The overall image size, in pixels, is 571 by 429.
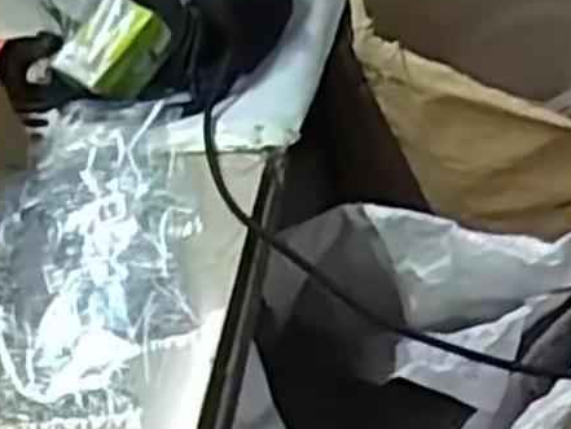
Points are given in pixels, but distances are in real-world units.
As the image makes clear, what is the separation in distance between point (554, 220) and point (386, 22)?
0.285 meters

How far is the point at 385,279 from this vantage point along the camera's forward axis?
869 millimetres

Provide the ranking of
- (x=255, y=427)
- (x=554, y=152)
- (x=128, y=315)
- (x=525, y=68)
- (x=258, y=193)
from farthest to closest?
1. (x=525, y=68)
2. (x=554, y=152)
3. (x=255, y=427)
4. (x=258, y=193)
5. (x=128, y=315)

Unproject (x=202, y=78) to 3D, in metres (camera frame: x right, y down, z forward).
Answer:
(-0.061, -0.102, 0.778)

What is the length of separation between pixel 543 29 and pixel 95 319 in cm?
74.0

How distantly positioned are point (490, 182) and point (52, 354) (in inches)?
18.63

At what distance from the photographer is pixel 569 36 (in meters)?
1.152

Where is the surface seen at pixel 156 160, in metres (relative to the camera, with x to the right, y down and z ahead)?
(-0.087, -0.037, 0.708)

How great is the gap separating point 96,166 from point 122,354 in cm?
18.3

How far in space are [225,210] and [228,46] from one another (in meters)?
0.184

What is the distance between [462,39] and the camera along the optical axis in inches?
43.59

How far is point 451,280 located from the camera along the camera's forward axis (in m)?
0.766

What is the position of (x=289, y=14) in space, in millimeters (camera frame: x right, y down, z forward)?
(3, -161, 834)

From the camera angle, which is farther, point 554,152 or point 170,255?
point 554,152

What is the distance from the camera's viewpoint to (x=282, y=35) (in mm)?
848

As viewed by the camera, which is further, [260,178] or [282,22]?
[282,22]

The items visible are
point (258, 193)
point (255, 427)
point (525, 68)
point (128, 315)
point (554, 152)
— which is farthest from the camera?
point (525, 68)

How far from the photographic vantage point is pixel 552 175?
890mm

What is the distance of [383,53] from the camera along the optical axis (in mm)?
904

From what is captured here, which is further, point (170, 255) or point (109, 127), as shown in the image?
point (109, 127)

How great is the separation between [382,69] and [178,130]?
24.6 cm

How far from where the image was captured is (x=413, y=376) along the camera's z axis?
71.1 centimetres

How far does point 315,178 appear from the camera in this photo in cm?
105.6
